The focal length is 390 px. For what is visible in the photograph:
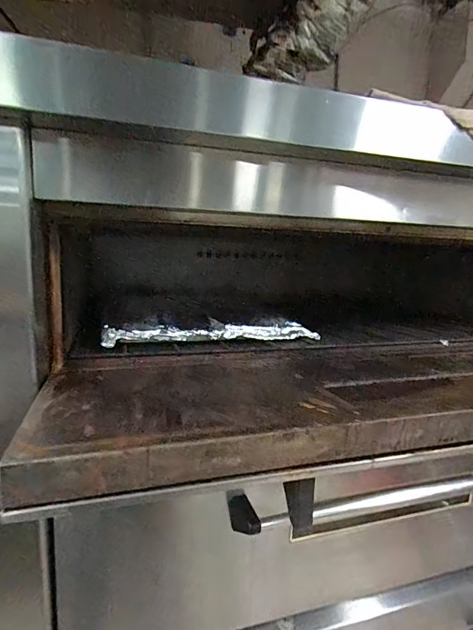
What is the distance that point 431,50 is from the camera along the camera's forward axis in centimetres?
203.8

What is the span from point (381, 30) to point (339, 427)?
2.335 metres

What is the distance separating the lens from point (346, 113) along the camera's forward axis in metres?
1.310

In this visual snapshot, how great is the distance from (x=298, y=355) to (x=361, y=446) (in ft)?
1.113

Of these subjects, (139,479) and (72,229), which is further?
(72,229)

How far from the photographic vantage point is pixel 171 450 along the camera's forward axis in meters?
0.389

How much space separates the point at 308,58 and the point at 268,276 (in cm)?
83.5

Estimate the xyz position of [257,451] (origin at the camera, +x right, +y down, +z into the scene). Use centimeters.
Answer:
(2.3, 14.7, 41.8)

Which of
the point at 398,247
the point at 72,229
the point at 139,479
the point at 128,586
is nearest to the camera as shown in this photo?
the point at 139,479

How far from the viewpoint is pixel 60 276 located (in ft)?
2.097

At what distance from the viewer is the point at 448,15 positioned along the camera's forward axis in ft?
6.329

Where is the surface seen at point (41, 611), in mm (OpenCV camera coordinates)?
(-334, 509, 665)

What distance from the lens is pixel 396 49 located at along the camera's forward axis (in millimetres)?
2066

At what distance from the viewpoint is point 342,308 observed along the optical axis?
42.58 inches

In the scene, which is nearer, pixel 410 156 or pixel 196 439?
pixel 196 439

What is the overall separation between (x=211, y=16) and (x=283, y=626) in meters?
1.886

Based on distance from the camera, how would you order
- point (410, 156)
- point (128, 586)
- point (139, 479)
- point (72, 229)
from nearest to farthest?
point (139, 479), point (72, 229), point (128, 586), point (410, 156)

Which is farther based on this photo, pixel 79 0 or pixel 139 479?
pixel 79 0

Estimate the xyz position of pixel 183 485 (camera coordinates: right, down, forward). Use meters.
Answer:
(-0.055, 0.177, 0.403)

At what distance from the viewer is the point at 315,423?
1.475 ft

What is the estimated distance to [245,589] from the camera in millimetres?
788

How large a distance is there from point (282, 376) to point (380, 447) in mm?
227

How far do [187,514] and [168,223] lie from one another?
593 millimetres
